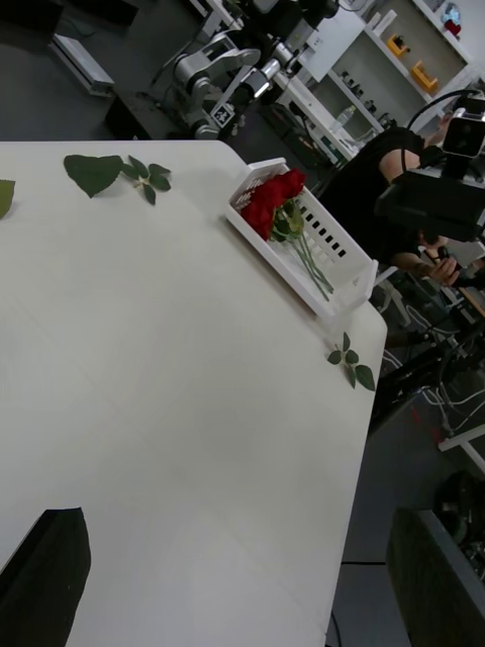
Query: What's the distance from my viewpoint to the spot at (115, 236)?
Result: About 23 inches from the camera.
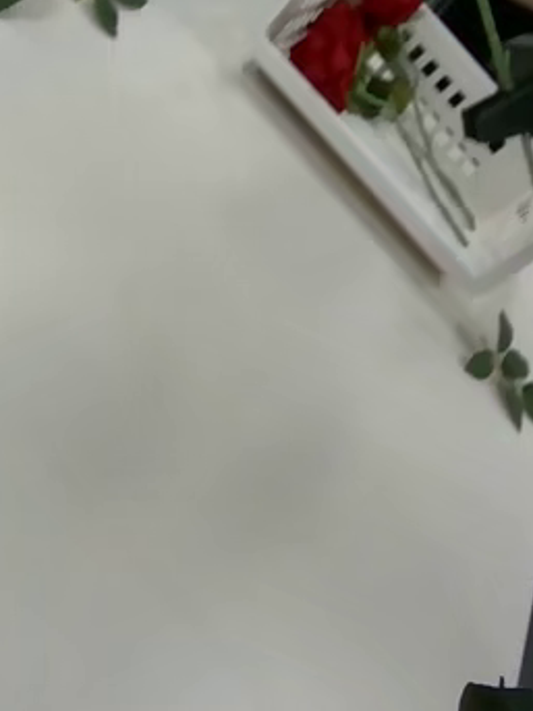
Query: What's the distance from my viewpoint to the spot at (316, 280)?
Result: About 27 inches from the camera.
